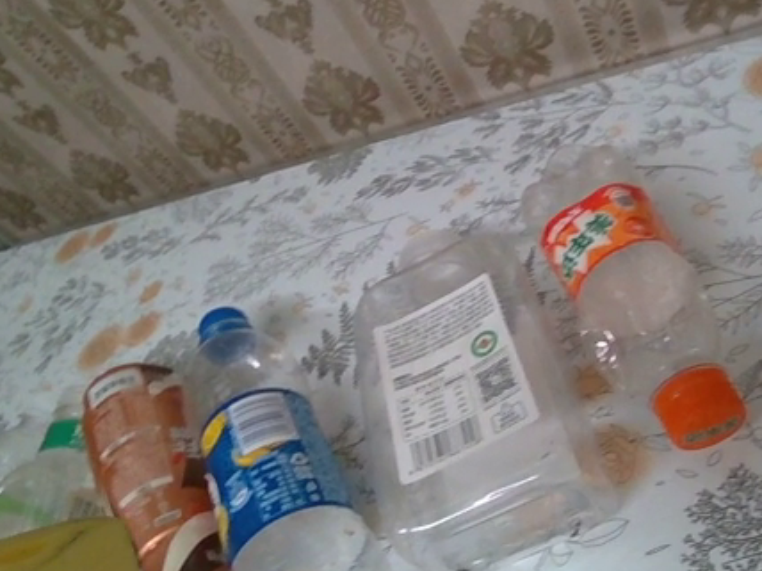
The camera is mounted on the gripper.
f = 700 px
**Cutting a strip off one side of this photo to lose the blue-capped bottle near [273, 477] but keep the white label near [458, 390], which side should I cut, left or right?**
left

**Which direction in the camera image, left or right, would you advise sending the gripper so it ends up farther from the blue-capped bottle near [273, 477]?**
right

